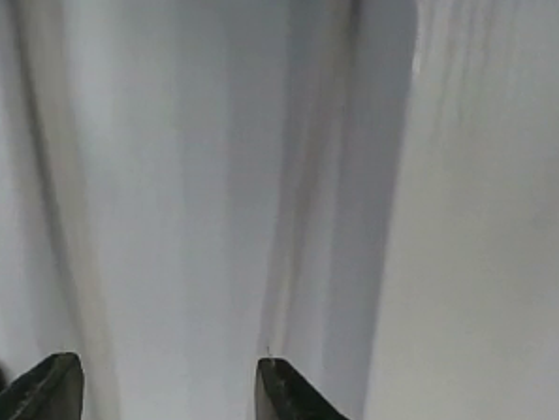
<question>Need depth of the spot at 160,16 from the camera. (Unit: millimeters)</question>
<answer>Somewhere near 182 mm.</answer>
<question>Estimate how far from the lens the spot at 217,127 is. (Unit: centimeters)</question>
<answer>It's about 19.8 cm away.</answer>
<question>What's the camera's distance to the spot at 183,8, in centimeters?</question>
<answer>Approximately 18.2 cm.</answer>
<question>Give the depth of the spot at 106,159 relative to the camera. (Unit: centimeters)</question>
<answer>It's 19.4 cm away.</answer>
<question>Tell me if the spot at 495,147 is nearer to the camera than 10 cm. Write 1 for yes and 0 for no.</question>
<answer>0</answer>
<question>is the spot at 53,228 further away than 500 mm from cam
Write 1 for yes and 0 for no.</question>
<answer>0</answer>
